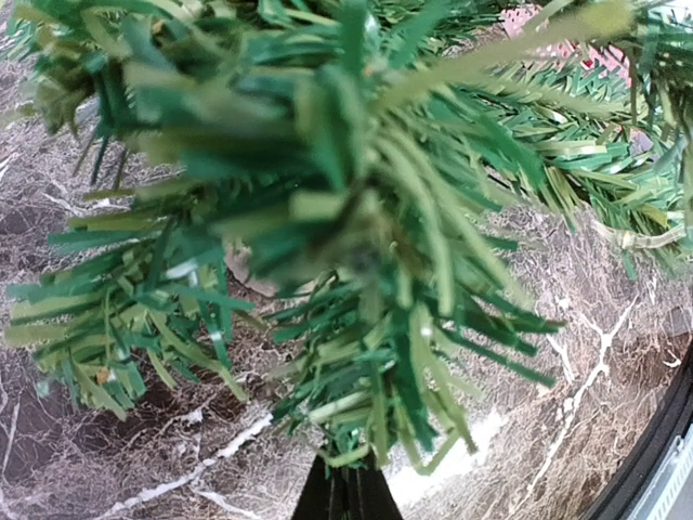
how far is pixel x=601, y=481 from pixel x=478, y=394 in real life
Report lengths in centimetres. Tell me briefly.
Close to 16.5 cm.

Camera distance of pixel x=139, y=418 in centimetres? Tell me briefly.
16.3 cm or so.

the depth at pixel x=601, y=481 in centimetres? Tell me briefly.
Somewhere near 22.1 cm.

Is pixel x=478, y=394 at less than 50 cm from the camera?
Yes.

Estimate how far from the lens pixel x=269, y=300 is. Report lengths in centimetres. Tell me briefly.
20.8 cm, roughly.

